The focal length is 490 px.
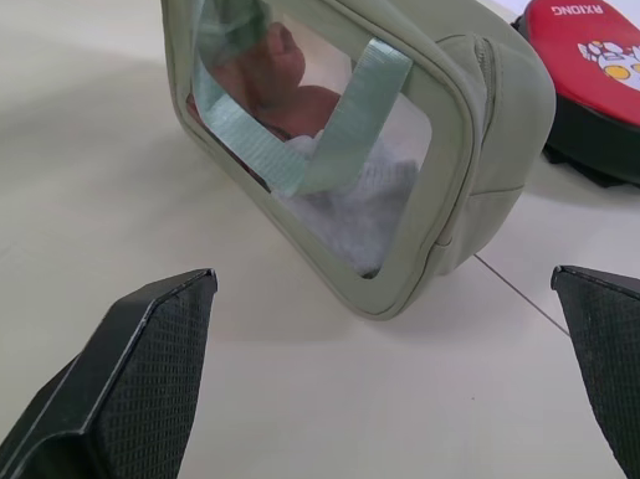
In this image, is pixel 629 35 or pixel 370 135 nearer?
pixel 370 135

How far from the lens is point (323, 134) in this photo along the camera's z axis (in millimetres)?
219

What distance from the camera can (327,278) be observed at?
288 millimetres

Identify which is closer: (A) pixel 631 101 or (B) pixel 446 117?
(B) pixel 446 117

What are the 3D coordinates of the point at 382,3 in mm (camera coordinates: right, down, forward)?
(25, -95, 200)

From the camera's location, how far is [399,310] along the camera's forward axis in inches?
9.91

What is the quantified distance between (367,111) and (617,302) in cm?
14.6

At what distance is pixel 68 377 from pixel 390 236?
0.669 ft

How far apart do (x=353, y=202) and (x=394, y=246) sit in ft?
0.14

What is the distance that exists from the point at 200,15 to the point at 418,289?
0.607 feet

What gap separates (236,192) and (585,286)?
10.72 inches

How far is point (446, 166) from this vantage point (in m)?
0.20

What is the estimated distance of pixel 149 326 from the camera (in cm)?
7.0

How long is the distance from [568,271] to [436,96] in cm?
10.7

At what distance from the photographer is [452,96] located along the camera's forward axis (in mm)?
180

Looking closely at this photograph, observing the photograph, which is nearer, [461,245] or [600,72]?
[461,245]

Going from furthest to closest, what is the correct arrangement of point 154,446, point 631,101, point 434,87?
point 631,101
point 434,87
point 154,446

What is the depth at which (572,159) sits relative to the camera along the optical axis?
419 mm

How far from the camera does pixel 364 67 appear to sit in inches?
7.77

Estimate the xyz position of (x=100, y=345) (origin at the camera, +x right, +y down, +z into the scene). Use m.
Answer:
(-0.030, 0.014, 0.066)

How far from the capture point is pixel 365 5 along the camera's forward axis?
7.79 inches

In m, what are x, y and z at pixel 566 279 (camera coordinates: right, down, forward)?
(0.050, 0.008, 0.097)

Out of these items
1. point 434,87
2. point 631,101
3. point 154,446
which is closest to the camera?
point 154,446
